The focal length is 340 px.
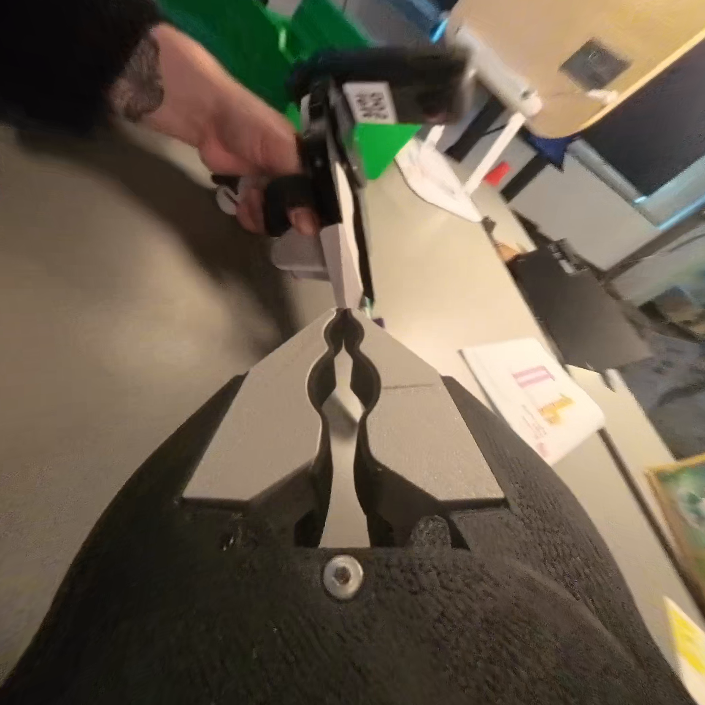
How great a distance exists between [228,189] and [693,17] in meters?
0.512

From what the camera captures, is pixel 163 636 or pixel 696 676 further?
pixel 696 676

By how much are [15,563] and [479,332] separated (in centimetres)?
38.2

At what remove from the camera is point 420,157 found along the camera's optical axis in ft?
1.934

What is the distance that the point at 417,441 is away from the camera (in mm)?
77

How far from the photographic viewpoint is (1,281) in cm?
15.9

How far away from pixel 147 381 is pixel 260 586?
0.153m

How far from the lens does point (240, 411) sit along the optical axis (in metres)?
0.084

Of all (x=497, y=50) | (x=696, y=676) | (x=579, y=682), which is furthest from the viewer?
(x=497, y=50)

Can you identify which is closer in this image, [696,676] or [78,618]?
[78,618]

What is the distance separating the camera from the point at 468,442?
7.7cm

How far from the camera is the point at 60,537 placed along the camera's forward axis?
0.127 m

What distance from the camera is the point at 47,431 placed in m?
0.140

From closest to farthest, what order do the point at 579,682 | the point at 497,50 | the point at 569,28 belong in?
the point at 579,682 < the point at 569,28 < the point at 497,50

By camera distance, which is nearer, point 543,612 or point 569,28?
point 543,612

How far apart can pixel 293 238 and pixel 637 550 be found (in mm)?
399

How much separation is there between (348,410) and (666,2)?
56.1cm

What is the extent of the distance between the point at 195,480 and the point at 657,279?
573.2 centimetres

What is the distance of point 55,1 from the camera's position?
187mm

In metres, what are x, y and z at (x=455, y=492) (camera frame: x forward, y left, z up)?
(0.067, -0.020, -0.027)

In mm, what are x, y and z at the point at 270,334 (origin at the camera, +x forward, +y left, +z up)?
(227, 56, 13)

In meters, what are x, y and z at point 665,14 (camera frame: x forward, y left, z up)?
(0.363, -0.340, 0.369)

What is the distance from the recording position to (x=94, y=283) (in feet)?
0.598
